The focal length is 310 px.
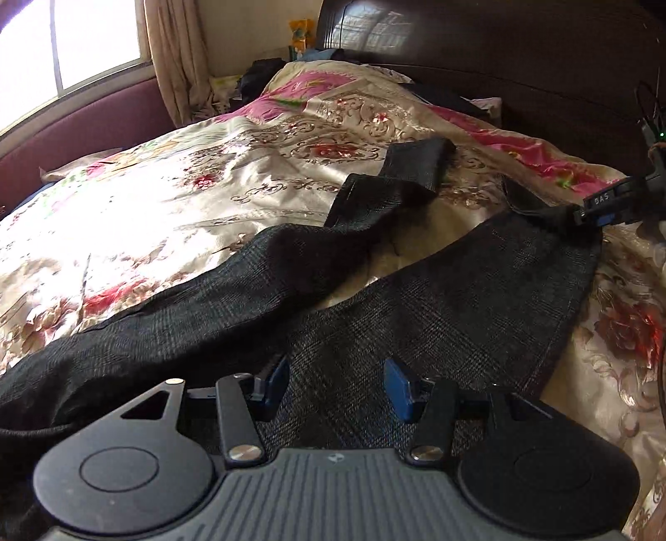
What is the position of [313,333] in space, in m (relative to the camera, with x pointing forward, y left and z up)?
(0.241, 0.017, -0.034)

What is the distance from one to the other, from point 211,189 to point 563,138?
846mm

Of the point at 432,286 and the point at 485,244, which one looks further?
the point at 485,244

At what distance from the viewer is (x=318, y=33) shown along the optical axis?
1104 millimetres

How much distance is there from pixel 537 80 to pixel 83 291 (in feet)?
3.45

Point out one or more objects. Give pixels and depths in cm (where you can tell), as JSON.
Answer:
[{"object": "bed", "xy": [167, 200], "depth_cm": 47.2}, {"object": "dark wooden headboard", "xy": [500, 50], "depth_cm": 58.7}, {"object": "beige curtain", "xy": [179, 54], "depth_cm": 138.9}, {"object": "bright window", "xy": [63, 42]}]

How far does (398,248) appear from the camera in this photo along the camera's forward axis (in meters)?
0.32

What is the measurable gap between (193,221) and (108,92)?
198.0 cm

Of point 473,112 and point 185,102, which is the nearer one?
point 473,112

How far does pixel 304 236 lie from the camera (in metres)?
0.30

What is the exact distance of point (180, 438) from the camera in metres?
0.06

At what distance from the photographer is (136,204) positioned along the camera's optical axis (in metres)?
0.47

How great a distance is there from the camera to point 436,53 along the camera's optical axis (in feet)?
2.48

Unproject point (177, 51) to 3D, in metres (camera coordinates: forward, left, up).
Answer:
(1.366, 1.023, 1.545)

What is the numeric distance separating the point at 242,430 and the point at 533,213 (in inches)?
15.87

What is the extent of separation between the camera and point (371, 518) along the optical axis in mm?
42

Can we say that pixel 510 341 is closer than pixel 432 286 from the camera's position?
Yes

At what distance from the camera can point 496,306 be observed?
0.842 feet
